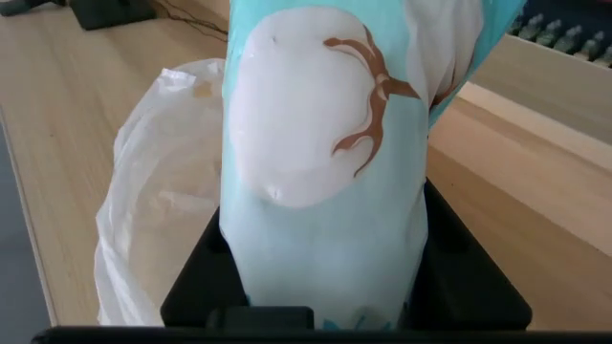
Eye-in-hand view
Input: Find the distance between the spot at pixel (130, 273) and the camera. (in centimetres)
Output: Around 22.8 centimetres.
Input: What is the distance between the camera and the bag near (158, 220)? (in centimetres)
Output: That's 25.4 centimetres.
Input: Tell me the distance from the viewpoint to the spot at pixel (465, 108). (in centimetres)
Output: The spot at pixel (465, 108) sits about 42.2 centimetres away.
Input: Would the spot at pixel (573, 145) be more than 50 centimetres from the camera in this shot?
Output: No
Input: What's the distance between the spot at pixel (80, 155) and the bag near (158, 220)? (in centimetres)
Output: Roughly 29.9 centimetres.
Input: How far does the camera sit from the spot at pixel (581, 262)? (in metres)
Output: It's roughly 0.368 metres from the lens.
